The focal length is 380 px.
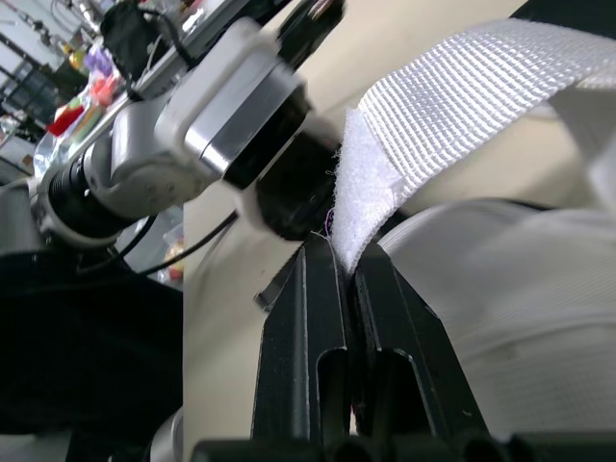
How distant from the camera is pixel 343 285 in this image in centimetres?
7.4

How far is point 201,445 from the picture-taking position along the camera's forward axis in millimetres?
50

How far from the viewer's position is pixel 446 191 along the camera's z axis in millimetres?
214

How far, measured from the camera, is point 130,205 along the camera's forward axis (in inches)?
9.08

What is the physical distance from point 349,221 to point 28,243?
25.4 centimetres

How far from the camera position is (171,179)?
220mm

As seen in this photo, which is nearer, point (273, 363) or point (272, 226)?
point (273, 363)

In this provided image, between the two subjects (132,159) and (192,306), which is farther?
(192,306)

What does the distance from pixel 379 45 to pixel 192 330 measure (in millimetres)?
296

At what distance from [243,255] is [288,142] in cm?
15.5

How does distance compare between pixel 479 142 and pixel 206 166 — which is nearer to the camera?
pixel 479 142

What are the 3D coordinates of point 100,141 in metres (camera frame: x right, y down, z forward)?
(-0.125, -0.055, 0.226)

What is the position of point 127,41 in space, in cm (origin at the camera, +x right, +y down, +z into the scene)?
(-53.3, -56.1, 109.9)

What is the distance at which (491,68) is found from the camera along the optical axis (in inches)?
3.07

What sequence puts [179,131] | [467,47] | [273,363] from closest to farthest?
[273,363]
[467,47]
[179,131]

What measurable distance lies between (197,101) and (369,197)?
0.07 metres

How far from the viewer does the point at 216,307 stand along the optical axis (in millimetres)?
286

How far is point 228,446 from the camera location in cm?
5.0

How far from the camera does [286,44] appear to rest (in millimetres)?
135

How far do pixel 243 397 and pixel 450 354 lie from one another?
19.2 centimetres

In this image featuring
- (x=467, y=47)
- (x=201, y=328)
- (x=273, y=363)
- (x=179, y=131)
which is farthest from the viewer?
(x=201, y=328)

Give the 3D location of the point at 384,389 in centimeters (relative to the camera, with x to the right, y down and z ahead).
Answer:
(1.3, 2.6, 6.2)

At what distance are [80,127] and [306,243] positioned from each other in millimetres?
1214
